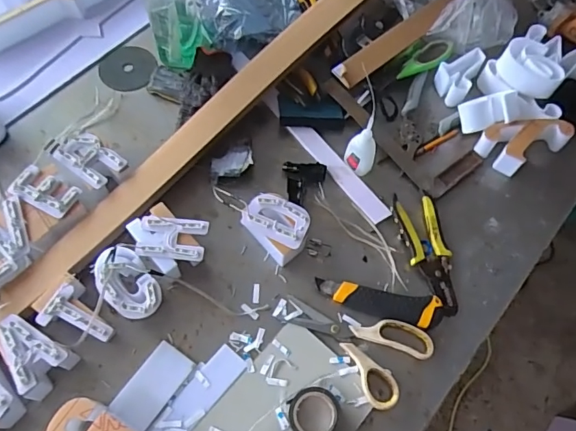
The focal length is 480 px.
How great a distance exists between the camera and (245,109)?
0.70 metres

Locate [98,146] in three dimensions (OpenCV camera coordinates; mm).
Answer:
(-248, -90, 635)

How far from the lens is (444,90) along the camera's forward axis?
753 millimetres

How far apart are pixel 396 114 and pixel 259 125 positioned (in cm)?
21.2

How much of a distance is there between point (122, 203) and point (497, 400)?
1149mm

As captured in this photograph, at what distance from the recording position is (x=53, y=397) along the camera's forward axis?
1.782 feet

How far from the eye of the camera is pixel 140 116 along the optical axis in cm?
72.2

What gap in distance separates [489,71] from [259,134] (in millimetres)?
379

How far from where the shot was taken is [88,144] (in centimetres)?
63.6

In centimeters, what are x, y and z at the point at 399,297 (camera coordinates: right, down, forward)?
(14.0, 10.2, 59.4)

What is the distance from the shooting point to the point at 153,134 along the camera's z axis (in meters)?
0.71

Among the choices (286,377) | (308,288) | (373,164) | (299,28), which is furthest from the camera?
(299,28)

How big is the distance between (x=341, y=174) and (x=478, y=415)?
92.5cm

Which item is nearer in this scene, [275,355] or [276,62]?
[275,355]

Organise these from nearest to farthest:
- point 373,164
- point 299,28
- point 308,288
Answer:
point 308,288
point 373,164
point 299,28

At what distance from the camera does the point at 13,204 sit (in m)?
0.59

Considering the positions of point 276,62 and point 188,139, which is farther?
point 276,62

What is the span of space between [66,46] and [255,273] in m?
0.49

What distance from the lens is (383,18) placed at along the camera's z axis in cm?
81.8

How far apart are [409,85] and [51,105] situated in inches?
21.82

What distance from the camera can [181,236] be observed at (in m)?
0.60

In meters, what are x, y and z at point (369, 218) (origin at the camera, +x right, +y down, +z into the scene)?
(0.113, 0.004, 0.659)

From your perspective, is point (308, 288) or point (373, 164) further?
point (373, 164)
